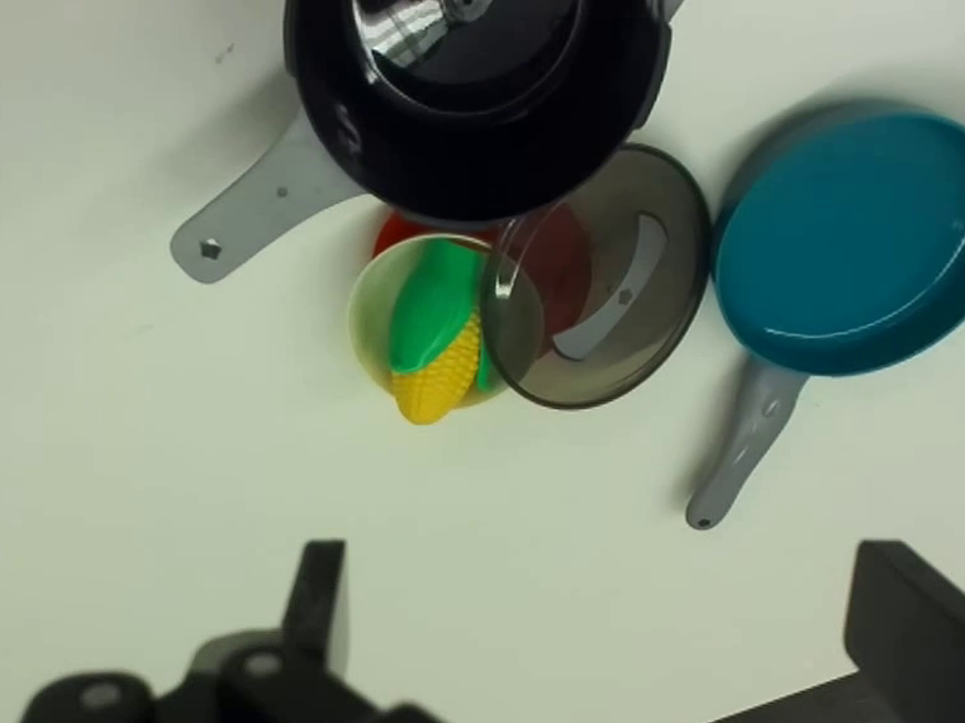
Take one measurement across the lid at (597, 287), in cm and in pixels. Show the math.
Real size: about 11.2 cm
Endpoints: (493, 358), (708, 213)
Size in the image = sqrt((708 - 493)^2 + (358 - 213)^2) = 259 px
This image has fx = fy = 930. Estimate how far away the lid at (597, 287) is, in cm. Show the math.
Distance = focal length * real size / size in the image = 930 * 11.2 / 259 = 40.2 cm
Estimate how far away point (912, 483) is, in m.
0.477
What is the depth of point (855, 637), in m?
0.159
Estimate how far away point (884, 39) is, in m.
0.355
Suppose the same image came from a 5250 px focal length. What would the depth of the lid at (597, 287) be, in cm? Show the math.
Distance = focal length * real size / size in the image = 5250 * 11.2 / 259 = 227.0 cm
